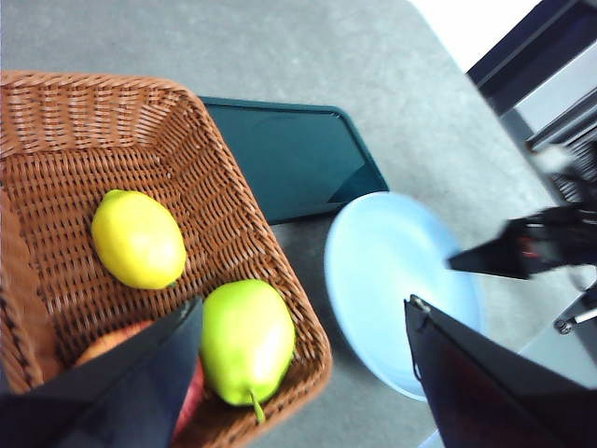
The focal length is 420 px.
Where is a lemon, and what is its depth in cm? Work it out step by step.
Location: (135, 232)
Edge pixels: (96, 212), (182, 270)
Apparent size = √((182 - 96)² + (270 - 212)²) = 104 px
Real size ≈ 7.1 cm
Depth = focal length · real size / apparent size = 420 · 7.1 / 104 = 28.7 cm
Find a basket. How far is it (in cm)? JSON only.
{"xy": [84, 135], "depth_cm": 35.5}
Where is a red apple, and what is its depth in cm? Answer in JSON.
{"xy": [193, 401], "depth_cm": 26.2}
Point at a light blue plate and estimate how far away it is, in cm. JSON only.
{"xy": [388, 246], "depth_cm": 49.0}
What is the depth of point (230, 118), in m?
0.48
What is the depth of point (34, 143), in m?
0.33
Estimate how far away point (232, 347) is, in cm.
27.2
